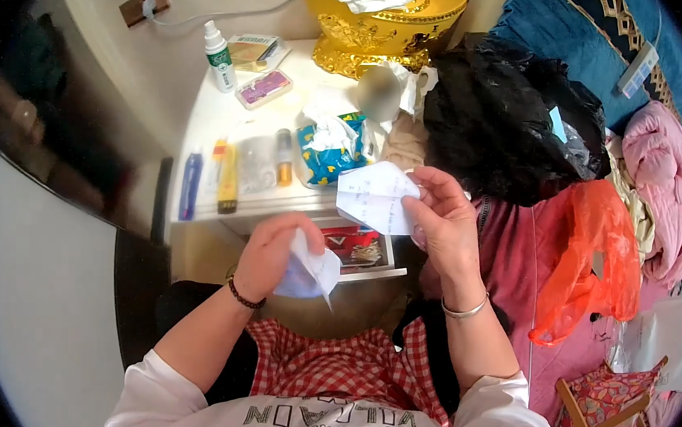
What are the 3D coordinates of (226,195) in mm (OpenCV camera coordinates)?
(-157, -25, 319)

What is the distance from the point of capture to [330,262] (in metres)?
0.29

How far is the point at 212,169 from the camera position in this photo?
0.33 meters

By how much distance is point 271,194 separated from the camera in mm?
332

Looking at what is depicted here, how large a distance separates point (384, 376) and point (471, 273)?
0.27 m

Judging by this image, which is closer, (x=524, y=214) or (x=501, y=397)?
(x=501, y=397)

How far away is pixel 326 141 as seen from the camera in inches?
12.46

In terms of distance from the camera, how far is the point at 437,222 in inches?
9.68

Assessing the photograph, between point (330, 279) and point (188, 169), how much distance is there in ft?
0.87

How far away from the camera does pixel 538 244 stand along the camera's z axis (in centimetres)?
33.4

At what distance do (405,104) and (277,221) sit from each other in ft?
0.74

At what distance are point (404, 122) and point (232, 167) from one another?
26.7cm

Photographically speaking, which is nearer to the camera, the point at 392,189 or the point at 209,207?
the point at 392,189

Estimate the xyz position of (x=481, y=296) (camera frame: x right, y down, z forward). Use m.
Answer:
(0.164, 0.096, 0.248)

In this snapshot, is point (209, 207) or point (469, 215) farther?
point (209, 207)

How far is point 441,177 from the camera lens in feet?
0.87

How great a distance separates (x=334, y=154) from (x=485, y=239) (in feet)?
1.02

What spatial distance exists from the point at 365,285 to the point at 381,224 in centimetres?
77.6

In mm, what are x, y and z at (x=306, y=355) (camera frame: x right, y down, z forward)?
(-66, 265, 415)

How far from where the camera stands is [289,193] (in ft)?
1.09

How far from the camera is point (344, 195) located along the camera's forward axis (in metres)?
0.27
